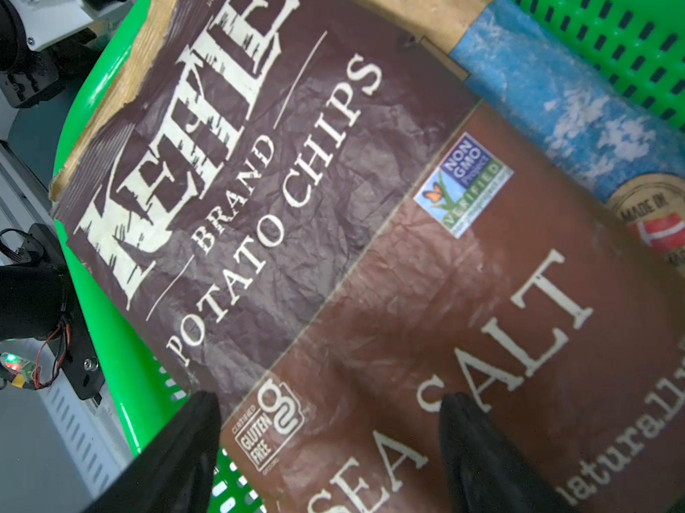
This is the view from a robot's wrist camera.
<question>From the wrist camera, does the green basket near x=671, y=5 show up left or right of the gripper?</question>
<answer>Right for the green basket near x=671, y=5.</answer>
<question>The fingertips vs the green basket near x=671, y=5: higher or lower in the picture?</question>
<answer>The fingertips are lower in the picture.</answer>
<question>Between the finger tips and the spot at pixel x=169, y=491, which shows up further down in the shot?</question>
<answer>The spot at pixel x=169, y=491 is further down in the shot.</answer>
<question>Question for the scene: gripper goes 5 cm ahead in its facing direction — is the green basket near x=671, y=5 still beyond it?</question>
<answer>yep</answer>
